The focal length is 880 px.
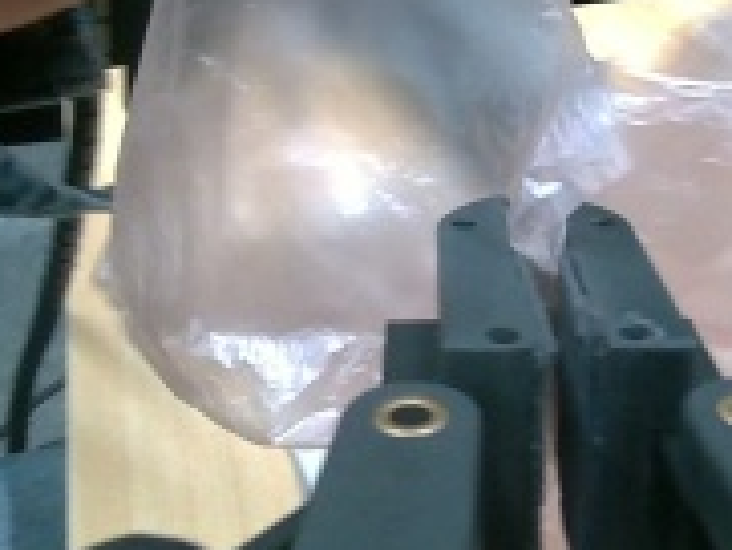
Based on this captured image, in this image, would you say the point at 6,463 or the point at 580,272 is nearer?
the point at 580,272

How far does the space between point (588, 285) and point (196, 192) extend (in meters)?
0.078

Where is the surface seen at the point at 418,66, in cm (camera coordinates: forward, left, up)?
(13.6, -0.8, 3.3)

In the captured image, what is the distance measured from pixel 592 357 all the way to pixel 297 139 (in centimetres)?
7.8

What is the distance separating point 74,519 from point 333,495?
291mm

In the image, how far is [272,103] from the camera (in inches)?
5.50

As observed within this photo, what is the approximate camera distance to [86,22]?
24.5 centimetres

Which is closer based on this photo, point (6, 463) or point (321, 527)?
point (321, 527)

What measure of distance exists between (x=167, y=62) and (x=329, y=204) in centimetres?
3.3

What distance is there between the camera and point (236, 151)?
0.467ft

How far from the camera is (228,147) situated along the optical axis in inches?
5.59

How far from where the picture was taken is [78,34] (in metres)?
0.248

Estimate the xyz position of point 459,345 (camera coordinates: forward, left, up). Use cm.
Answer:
(7.8, -0.8, -0.6)

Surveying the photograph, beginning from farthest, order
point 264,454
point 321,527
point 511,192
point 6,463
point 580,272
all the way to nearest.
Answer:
point 6,463
point 264,454
point 511,192
point 580,272
point 321,527

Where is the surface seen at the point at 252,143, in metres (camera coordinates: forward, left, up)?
(0.142, 0.018, 0.021)

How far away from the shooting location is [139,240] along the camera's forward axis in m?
0.149

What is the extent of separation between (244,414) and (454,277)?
75 millimetres

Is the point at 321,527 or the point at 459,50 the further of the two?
the point at 459,50

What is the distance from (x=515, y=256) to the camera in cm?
9.5

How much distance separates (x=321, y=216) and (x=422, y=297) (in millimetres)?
21

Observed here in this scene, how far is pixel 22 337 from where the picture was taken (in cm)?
130.0

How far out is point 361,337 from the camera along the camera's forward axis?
14.8cm

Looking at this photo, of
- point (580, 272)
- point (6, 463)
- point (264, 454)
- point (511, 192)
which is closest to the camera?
point (580, 272)
